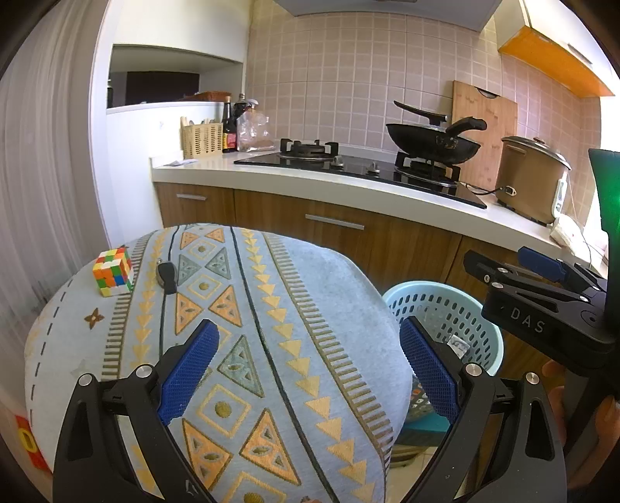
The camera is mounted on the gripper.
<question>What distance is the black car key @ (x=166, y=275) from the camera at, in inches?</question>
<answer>I'd estimate 12.9 in.</answer>
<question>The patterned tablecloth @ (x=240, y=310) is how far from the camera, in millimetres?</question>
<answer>It's about 309 mm away.</answer>
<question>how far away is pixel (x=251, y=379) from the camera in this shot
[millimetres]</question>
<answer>The depth is 225 mm.</answer>
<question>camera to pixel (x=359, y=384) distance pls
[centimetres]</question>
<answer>About 23.0 cm.</answer>
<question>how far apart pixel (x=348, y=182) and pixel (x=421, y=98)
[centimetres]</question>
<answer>I get 67.2 cm.</answer>
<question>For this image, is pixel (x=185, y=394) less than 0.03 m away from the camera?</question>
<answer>No.</answer>
